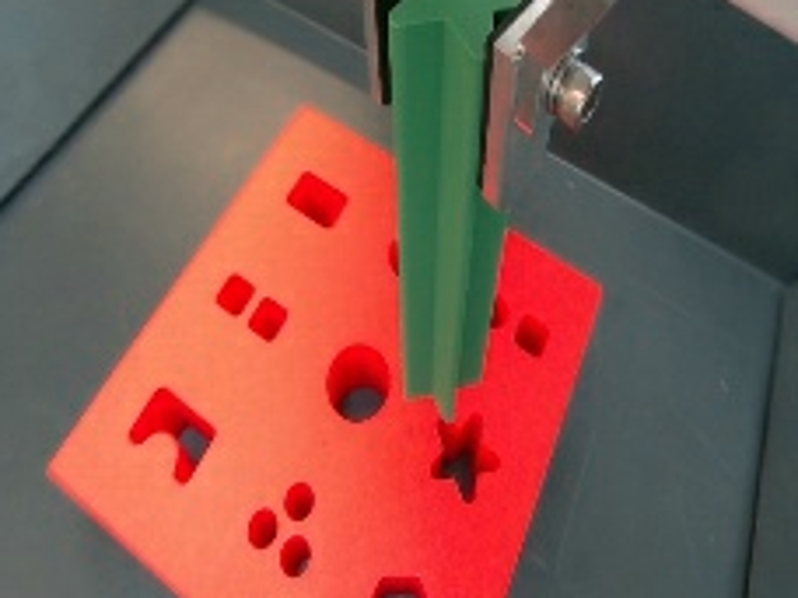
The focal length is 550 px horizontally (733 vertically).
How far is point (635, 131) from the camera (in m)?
0.400
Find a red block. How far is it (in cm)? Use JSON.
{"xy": [372, 281], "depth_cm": 33.9}
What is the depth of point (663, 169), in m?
0.408
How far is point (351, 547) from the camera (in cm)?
27.5
